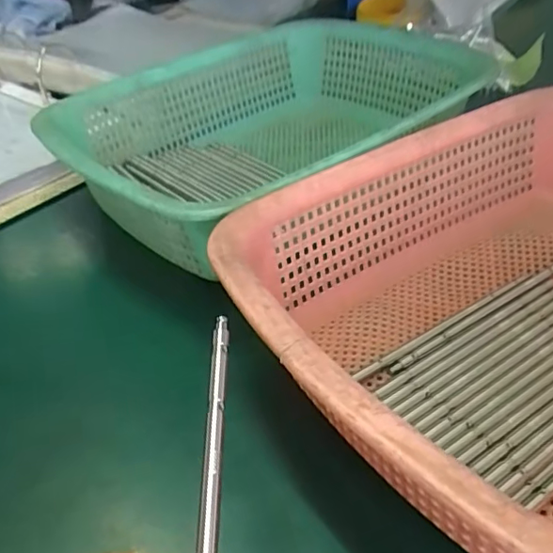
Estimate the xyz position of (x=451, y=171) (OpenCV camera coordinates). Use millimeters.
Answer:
(108, -64, 349)

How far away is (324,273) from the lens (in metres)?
0.325

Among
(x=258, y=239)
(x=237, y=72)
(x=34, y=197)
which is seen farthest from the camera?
(x=237, y=72)

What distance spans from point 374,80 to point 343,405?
0.386 m

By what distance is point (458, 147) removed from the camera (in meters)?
0.344

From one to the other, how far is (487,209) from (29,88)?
1.542 feet

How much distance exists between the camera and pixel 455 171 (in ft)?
1.153

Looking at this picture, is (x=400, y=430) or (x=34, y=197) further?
(x=34, y=197)

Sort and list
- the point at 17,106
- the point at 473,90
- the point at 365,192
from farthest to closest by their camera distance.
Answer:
the point at 17,106 → the point at 473,90 → the point at 365,192

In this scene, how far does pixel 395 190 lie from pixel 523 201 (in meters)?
0.112

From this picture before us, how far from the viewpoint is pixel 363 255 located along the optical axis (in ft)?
1.104

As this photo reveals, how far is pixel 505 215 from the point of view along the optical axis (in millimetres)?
380

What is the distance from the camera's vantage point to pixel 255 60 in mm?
507

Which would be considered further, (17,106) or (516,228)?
(17,106)

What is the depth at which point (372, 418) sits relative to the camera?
179 mm

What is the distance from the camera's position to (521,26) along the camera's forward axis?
889 mm

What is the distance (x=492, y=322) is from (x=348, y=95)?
0.303 metres

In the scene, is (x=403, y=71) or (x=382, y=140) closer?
(x=382, y=140)

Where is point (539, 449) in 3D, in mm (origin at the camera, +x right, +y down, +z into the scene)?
(108, 71, 235)

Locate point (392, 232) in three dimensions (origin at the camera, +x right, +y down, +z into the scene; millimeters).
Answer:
(70, -26, 342)

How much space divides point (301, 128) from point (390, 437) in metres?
0.387

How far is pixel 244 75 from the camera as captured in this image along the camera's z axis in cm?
50.9

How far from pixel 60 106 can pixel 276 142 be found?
19.0 centimetres
